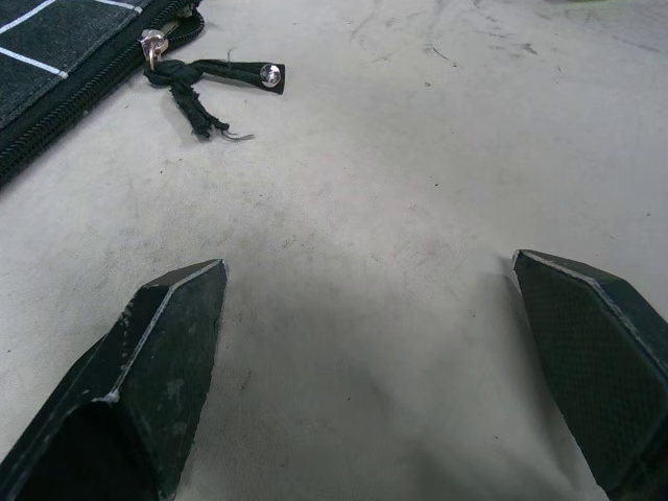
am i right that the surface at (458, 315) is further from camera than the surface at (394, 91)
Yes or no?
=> no
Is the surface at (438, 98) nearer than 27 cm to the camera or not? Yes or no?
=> yes
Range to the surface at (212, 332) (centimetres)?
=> 9.3
